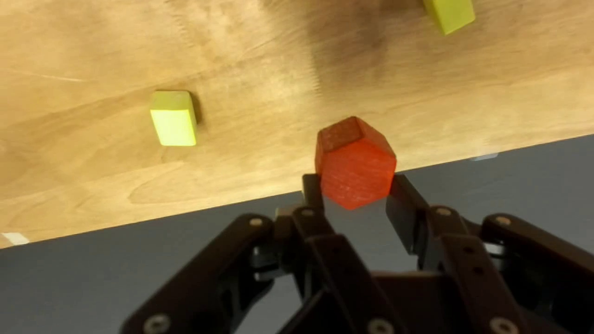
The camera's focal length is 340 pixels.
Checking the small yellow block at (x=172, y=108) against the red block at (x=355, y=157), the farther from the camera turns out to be the small yellow block.
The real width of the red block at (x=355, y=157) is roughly 3.6cm.
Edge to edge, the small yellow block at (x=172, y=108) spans 3.1cm.
